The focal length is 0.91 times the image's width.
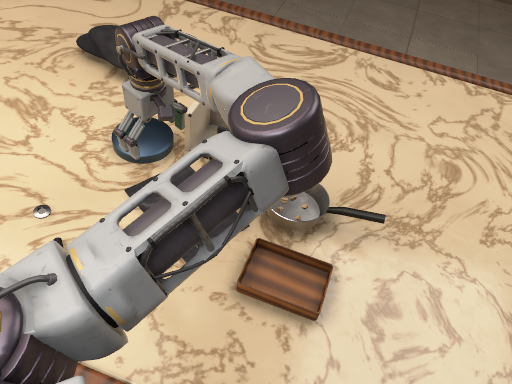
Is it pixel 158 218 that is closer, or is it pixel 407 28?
pixel 158 218

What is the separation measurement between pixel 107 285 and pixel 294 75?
1279mm

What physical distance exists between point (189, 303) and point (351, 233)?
1.404 ft

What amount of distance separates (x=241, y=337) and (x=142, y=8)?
134.0 cm

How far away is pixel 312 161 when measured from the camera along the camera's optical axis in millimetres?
504

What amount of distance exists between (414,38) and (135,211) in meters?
3.06

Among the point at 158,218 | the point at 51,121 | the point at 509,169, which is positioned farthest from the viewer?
the point at 509,169

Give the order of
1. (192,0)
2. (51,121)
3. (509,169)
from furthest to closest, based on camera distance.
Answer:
1. (192,0)
2. (509,169)
3. (51,121)

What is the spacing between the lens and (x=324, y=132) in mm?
506

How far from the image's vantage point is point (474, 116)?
153.7cm

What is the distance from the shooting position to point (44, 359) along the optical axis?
0.41m

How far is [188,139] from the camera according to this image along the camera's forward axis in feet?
3.99

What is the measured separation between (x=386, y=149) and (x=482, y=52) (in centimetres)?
264.6

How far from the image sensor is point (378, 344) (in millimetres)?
942

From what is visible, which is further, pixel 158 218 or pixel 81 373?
pixel 81 373

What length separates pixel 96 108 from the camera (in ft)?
4.35

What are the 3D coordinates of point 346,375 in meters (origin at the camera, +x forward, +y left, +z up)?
(0.890, -0.173, -0.350)

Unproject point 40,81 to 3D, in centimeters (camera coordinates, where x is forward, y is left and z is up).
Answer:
(137.8, 63.6, 32.6)

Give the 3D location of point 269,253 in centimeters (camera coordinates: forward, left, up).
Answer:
(105.7, -3.1, -13.9)

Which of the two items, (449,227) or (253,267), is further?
(449,227)

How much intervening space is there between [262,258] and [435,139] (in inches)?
28.56

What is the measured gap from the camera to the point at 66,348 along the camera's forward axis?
422 mm

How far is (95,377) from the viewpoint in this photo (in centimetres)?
81.9
